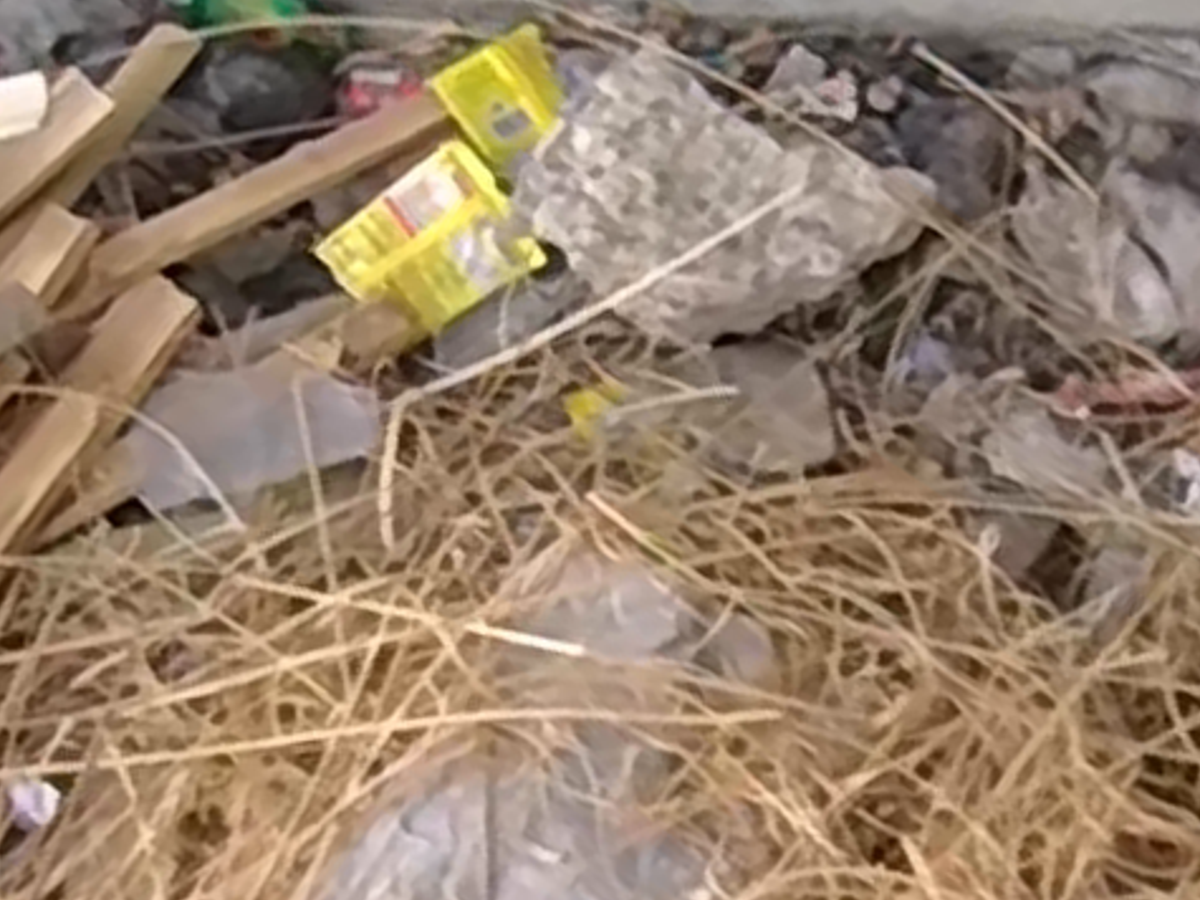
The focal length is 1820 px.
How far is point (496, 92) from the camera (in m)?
1.246
